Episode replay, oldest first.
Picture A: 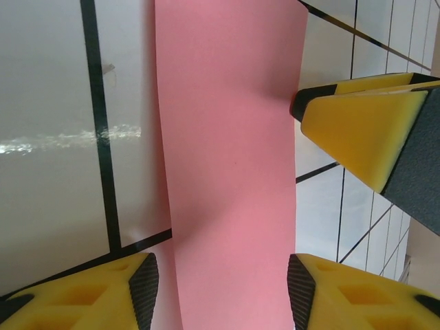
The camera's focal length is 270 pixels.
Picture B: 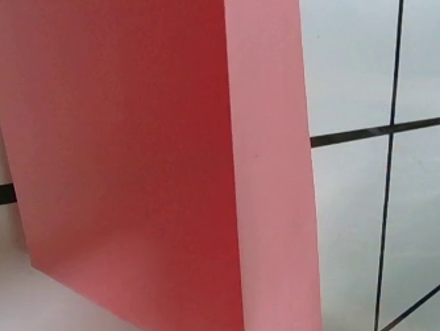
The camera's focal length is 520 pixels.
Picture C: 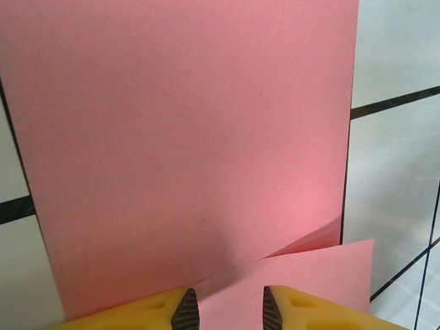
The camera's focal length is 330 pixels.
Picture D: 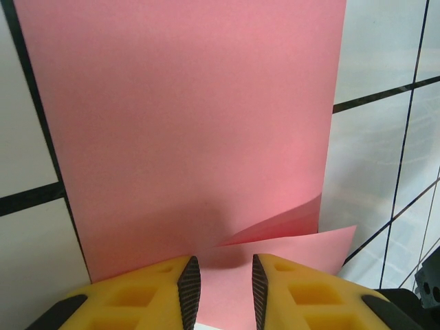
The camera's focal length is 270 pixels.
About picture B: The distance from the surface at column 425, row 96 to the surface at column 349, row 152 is 7.4 centimetres.
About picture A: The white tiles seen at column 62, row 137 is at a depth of 7.2 centimetres.
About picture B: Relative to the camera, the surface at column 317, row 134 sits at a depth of 18.3 centimetres.
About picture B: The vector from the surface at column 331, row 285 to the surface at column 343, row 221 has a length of 2.6 centimetres.
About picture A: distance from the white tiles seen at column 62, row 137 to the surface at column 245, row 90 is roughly 7.9 centimetres
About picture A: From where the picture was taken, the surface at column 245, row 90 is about 12.3 centimetres away.
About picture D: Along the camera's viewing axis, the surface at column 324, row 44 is 10.7 centimetres out.
